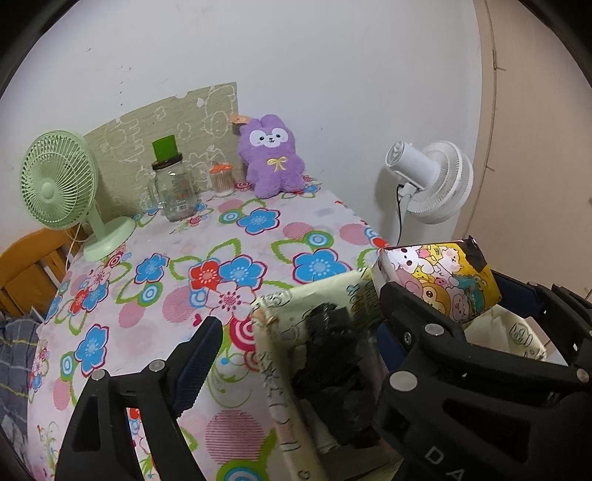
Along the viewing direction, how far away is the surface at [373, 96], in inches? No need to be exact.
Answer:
Depth: 22 in.
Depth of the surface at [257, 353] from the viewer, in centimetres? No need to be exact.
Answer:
The depth is 12 cm.
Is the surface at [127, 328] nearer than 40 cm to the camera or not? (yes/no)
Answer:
yes
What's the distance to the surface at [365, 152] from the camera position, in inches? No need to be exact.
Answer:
The camera is 26 in from the surface at [365, 152].
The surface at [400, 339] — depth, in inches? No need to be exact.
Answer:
Roughly 3 in from the viewpoint.
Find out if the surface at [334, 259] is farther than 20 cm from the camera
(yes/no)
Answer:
yes
